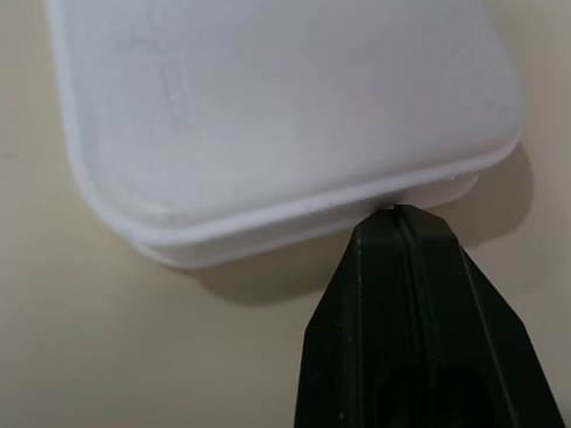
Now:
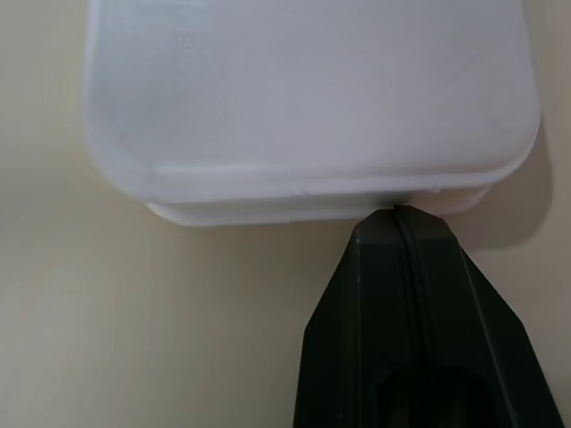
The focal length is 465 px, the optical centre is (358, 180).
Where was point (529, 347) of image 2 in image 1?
on the gripper
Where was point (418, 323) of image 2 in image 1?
on the gripper
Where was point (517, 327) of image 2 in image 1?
on the gripper
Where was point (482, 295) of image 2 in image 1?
on the gripper
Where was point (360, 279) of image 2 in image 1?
on the gripper
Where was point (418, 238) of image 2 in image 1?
on the gripper
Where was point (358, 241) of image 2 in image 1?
on the gripper
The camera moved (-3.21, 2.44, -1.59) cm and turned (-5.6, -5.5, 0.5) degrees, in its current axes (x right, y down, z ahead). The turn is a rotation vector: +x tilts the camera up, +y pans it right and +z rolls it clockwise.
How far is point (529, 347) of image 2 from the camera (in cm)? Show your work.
In image 1: it moves with the camera, so can't triangulate
Depth by eye ≈ 6.0 cm
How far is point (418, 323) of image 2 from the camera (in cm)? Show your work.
In image 1: it moves with the camera, so can't triangulate
Depth by eye ≈ 6.0 cm
